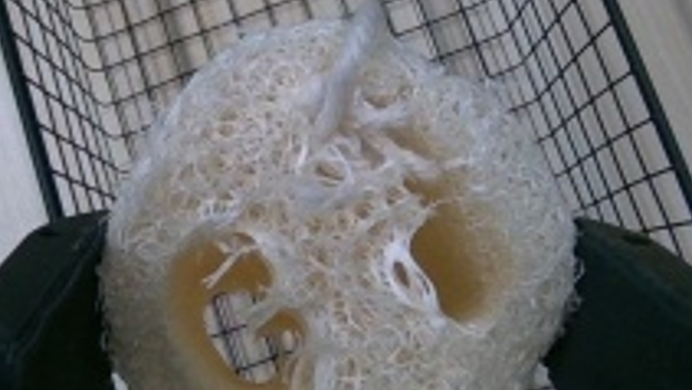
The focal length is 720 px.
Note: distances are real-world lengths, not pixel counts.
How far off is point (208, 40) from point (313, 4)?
0.040m

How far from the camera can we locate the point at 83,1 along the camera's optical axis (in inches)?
10.23

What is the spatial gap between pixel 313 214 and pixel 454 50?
193 mm

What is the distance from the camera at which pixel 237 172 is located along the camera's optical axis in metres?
0.076

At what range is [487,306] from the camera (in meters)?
0.083

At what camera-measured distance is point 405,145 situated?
0.265ft

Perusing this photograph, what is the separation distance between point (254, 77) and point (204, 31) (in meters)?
0.189

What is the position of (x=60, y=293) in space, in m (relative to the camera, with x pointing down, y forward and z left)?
(0.011, 0.073, 0.031)

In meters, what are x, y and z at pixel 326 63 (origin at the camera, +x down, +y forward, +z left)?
(-0.014, 0.079, 0.002)

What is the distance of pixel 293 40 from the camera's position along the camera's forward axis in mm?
81

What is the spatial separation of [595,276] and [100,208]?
0.661 ft

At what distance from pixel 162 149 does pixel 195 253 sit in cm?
1.2

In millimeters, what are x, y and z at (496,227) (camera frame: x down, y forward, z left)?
(4, 82, -17)

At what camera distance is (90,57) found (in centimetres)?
25.7

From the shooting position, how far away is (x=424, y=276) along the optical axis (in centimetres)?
8.0

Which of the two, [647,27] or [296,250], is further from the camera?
[647,27]

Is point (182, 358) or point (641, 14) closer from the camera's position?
point (182, 358)

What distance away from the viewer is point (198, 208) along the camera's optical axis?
76 mm

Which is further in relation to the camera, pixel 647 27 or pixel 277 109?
pixel 647 27

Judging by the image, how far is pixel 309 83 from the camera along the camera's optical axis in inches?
3.08
